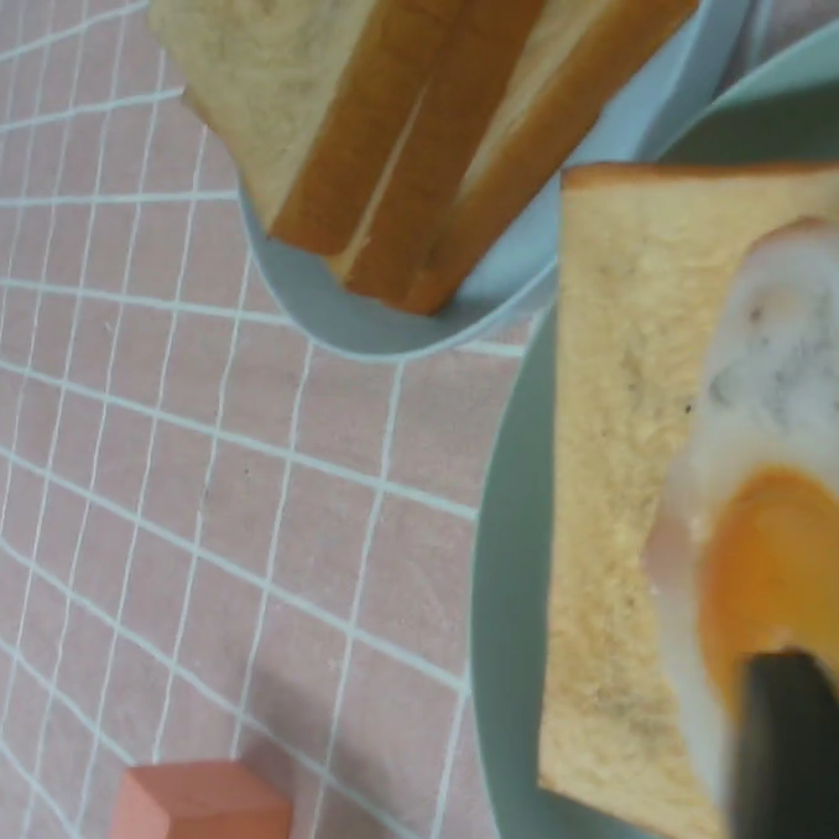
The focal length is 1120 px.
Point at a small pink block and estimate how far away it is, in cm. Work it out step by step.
Position in the image: (201, 814)
Edge pixels: (111, 826), (290, 826)
Size in the image = 290 - 111 = 179 px
True size ≈ 4.7 cm
Distance = focal length × true size / size in the image = 1120 × 4.7 / 179 = 29.4 cm
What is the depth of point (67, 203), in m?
0.49
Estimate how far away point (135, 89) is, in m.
0.45
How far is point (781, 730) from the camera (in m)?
0.10
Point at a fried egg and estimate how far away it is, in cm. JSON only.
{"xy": [817, 548], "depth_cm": 12.0}
